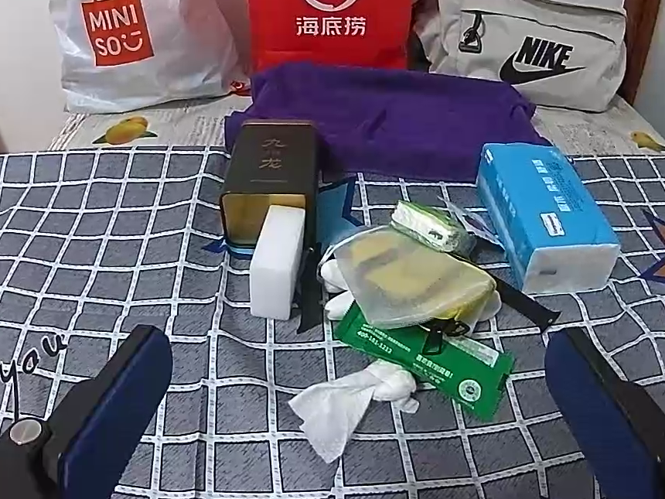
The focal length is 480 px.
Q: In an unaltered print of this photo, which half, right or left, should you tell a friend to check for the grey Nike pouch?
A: right
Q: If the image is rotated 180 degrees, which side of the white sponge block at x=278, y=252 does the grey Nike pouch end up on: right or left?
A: left
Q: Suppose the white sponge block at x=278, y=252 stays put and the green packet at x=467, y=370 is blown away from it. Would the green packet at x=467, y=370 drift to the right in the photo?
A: yes
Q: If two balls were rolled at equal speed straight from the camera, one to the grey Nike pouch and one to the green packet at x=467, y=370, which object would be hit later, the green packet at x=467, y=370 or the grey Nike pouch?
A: the grey Nike pouch
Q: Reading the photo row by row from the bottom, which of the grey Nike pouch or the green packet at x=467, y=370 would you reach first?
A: the green packet
